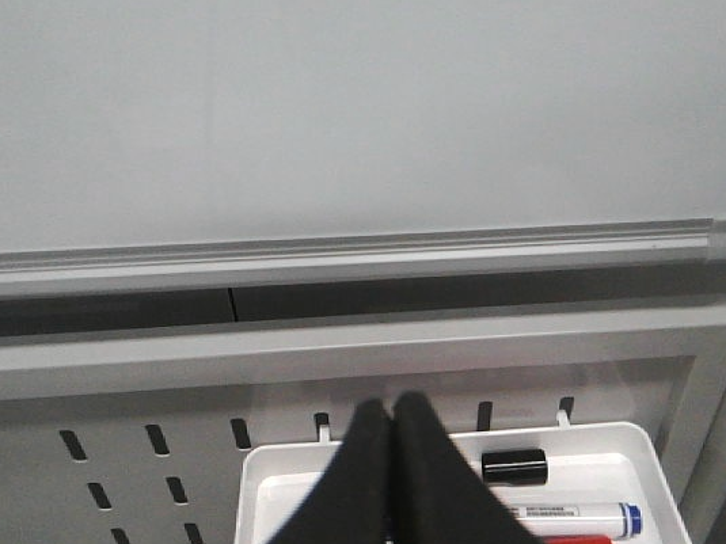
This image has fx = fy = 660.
The distance from the camera to the white tray at (635, 449) is 322 millimetres.
Along the camera's viewing axis, the surface at (206, 425) is 322 millimetres out.
The distance from the camera to the blue-capped marker at (567, 513) is 306 millimetres.
Seen from the camera, the black cap at (516, 467) lies at a depth of 326 millimetres.
Relative to the camera, the surface at (12, 525) sits at a depth of 367 millimetres.
The surface at (15, 26) sits 199 millimetres from the camera.
Along the camera's viewing axis, the surface at (646, 514) is 303 millimetres out.
Measured point to point, the blue-capped marker at (567, 513) and the white tray at (635, 449) are 49 millimetres apart.
